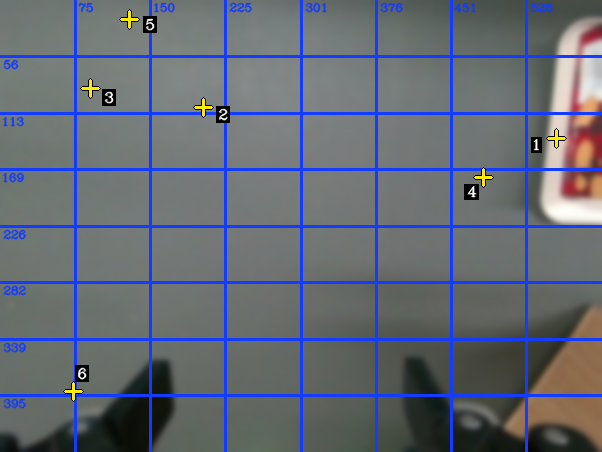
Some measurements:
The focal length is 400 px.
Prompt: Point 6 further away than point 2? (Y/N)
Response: Y.

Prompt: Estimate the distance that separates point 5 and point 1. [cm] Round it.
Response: Approximately 61 centimetres.

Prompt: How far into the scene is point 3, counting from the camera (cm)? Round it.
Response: Approximately 58 centimetres.

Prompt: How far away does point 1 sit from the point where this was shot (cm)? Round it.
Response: Approximately 53 centimetres.

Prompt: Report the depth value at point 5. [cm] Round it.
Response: Approximately 56 centimetres.

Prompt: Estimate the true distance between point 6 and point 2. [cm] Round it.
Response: Approximately 51 centimetres.

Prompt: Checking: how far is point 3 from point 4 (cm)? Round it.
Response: Approximately 57 centimetres.

